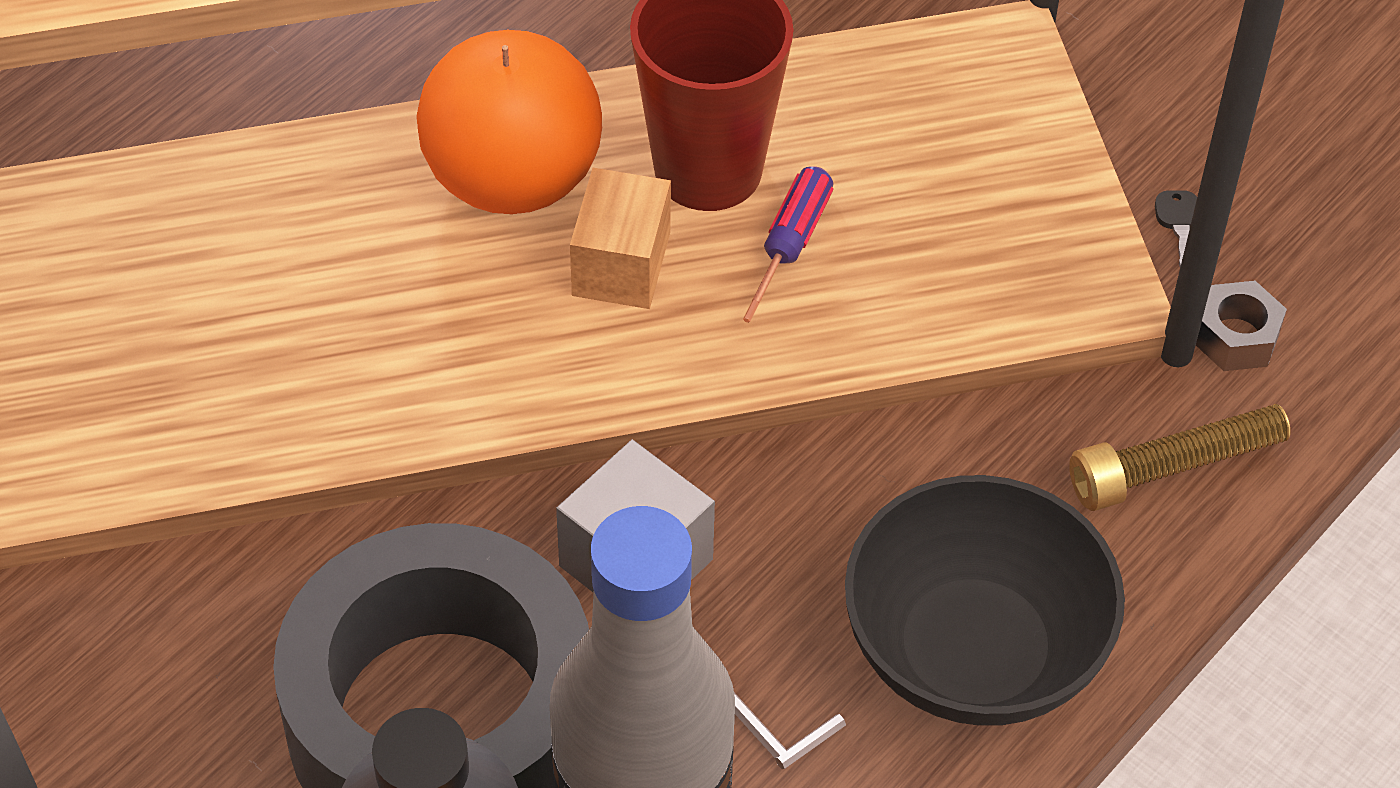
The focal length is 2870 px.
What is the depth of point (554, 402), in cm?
114.8
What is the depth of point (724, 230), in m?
1.201
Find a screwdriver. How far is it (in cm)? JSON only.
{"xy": [794, 224], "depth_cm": 118.3}
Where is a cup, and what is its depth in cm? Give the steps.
Pixel: (710, 119)
Edge pixels: (643, 105), (777, 105)
Apparent size = 777 − 643 = 134 px
Real size ≈ 5.4 cm
Distance = focal length × real size ÷ apparent size = 2870 × 5.4 ÷ 134 = 115.7 cm
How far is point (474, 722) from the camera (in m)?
1.080
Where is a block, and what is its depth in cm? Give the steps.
Pixel: (620, 238)
Edge pixels: (609, 301), (631, 174)
Apparent size = √((631 − 609)² + (301 − 174)²) = 129 px
Real size ≈ 5.3 cm
Distance = focal length × real size ÷ apparent size = 2870 × 5.3 ÷ 129 = 117.9 cm
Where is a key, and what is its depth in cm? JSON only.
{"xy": [1176, 214], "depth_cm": 122.3}
